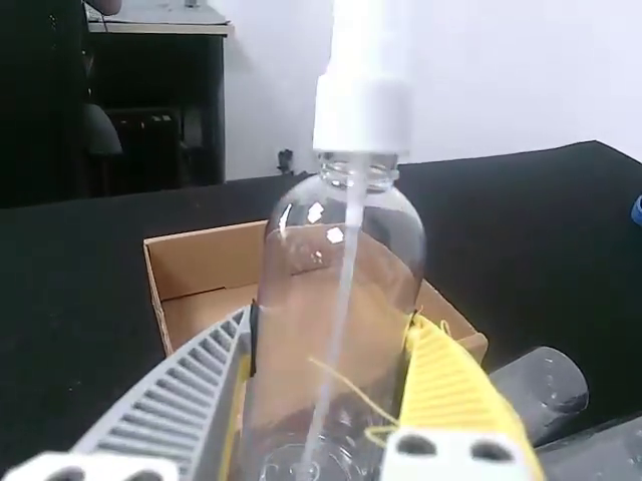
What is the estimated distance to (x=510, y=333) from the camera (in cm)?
33.6

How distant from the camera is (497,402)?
0.289ft

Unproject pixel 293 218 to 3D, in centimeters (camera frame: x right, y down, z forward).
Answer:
(-0.4, -0.4, 10.5)

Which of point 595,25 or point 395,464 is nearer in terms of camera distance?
point 395,464

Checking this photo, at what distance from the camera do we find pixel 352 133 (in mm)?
97

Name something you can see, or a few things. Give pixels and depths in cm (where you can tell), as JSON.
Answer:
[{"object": "open cardboard box", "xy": [192, 291], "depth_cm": 34.4}, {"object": "clear bottle", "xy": [341, 291]}]

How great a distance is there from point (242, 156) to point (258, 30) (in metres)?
0.446

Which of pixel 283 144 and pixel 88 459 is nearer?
pixel 88 459

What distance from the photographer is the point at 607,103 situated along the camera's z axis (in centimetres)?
62.8

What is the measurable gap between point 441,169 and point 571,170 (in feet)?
0.573

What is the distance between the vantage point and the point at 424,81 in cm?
97.6

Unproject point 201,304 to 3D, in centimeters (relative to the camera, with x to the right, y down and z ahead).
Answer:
(-8.1, 5.1, 33.9)

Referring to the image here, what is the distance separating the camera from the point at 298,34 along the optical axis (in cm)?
148.5

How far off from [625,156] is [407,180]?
35.2cm

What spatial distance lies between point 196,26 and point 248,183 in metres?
1.059

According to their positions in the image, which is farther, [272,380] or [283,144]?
[283,144]

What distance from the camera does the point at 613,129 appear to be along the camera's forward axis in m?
0.627

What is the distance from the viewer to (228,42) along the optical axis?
5.003ft
